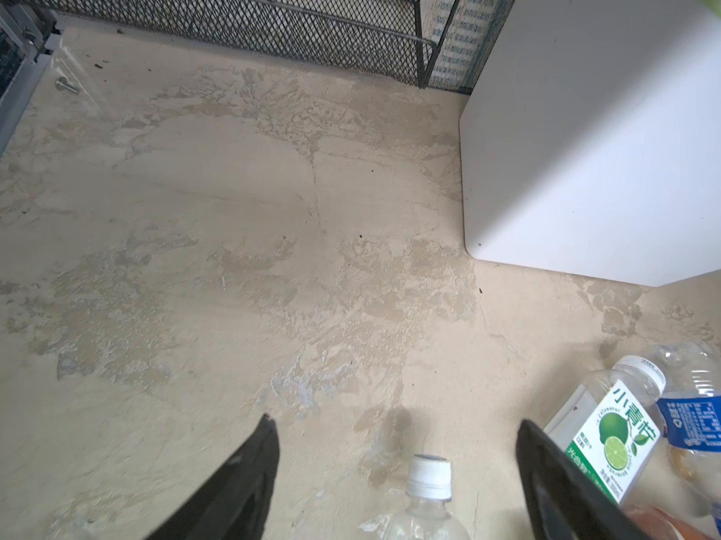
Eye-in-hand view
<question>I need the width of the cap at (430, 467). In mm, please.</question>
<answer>About 29 mm across.</answer>
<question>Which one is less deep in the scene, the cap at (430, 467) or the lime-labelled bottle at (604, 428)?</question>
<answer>Looks like the cap.</answer>
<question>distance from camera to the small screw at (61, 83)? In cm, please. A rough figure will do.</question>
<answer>That's 29 cm.</answer>
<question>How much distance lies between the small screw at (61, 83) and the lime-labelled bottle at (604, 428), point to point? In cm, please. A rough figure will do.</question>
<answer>58 cm or so.</answer>
